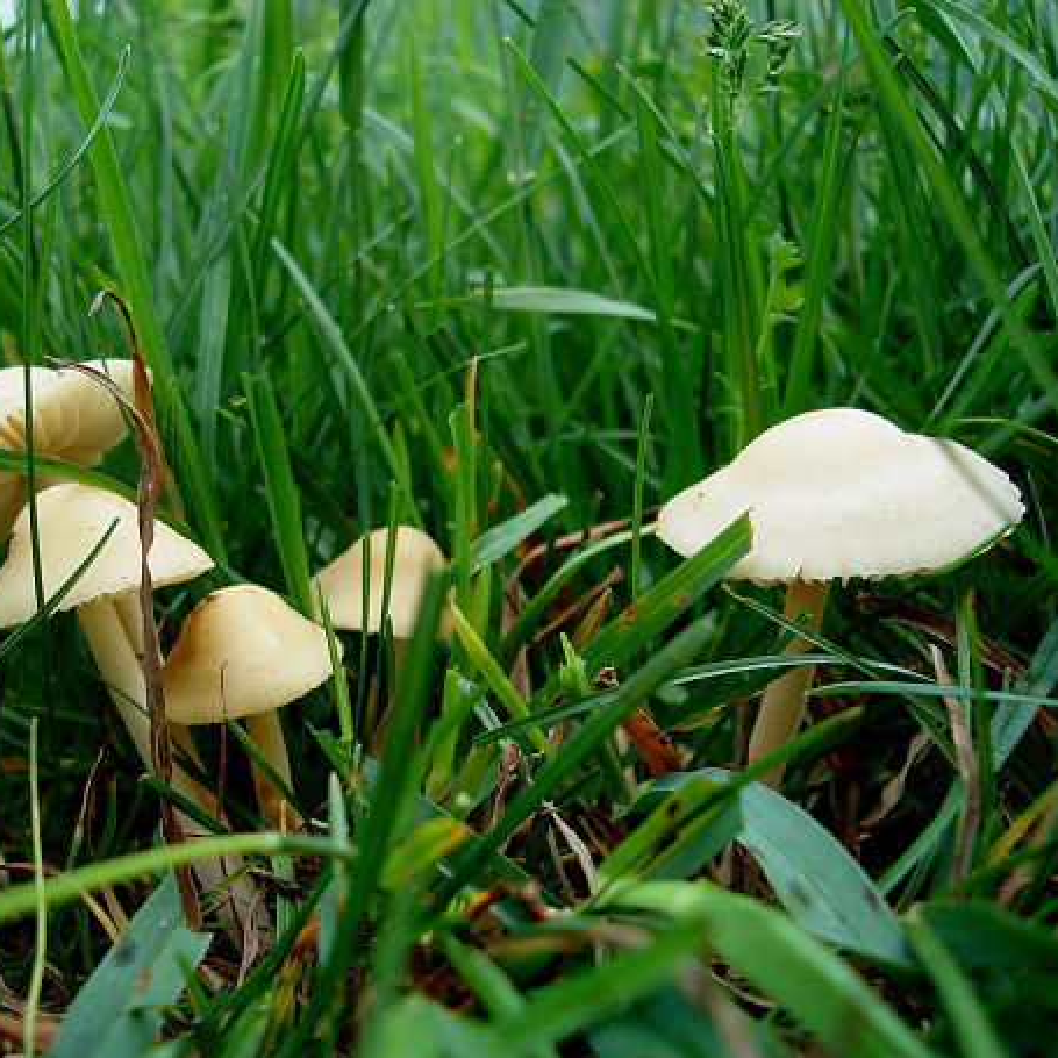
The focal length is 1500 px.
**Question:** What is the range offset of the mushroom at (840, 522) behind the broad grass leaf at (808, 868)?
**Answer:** 2.2 cm.

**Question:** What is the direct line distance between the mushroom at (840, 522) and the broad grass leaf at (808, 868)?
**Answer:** 4.0 cm.

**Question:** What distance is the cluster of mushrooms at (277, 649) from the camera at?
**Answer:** 18.0 cm.

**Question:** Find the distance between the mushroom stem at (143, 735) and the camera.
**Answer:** 18.8 cm.

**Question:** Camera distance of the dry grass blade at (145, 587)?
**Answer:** 15.4 cm.

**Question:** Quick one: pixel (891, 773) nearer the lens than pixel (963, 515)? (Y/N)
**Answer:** N.

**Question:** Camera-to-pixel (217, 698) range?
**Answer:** 18.0 cm.

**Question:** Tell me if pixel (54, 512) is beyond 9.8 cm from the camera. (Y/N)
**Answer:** Y.

